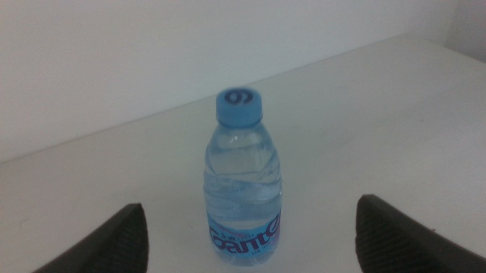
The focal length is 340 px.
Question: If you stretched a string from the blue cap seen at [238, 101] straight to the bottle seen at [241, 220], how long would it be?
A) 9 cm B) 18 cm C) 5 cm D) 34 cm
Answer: A)

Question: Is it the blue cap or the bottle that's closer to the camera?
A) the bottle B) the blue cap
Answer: B)

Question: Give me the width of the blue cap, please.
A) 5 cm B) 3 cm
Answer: B)

